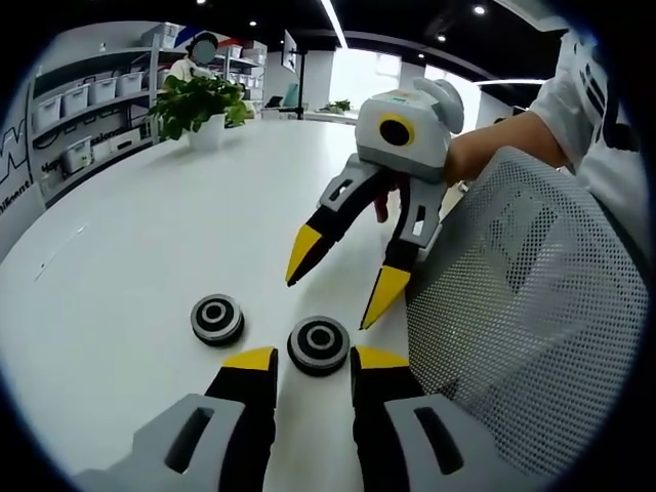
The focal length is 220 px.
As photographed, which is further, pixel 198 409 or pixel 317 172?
pixel 317 172

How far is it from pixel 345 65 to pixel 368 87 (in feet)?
2.620

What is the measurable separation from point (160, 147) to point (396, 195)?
1133 mm

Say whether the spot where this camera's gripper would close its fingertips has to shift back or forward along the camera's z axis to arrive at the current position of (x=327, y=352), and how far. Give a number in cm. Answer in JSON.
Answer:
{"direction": "forward", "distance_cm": 2.0}

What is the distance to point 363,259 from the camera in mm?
241

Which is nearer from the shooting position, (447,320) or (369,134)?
(369,134)

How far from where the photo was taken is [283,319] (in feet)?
0.561

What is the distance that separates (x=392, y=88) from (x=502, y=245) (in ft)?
17.995

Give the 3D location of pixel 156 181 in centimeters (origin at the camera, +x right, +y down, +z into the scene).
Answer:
(-41.4, -16.9, 39.4)

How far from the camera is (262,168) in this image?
1.496 feet

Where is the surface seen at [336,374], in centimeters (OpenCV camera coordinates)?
(0.8, 8.8, 13.8)

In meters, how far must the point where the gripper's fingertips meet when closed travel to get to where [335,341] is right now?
0.028

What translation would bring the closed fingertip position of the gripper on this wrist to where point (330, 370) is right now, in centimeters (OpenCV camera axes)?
(0.0, 2.7, 2.4)

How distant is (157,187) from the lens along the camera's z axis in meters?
0.370

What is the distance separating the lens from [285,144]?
2.240 ft

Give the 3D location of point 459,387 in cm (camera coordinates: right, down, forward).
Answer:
(11.1, 11.4, 12.8)

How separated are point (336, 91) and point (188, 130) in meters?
4.885

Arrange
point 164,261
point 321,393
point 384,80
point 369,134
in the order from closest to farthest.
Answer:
point 321,393 → point 369,134 → point 164,261 → point 384,80

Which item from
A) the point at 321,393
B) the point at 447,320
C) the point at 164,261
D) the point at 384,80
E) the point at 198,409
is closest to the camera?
the point at 198,409

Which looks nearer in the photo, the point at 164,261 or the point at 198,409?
the point at 198,409

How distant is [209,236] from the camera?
0.247m

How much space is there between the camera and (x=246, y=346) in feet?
0.480

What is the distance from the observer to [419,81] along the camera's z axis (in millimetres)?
125

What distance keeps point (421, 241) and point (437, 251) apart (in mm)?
90

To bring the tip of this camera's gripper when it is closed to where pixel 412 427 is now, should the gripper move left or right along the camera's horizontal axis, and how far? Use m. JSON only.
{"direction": "right", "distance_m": 0.023}

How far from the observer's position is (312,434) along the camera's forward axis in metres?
0.101

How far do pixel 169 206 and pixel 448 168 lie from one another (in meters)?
0.415
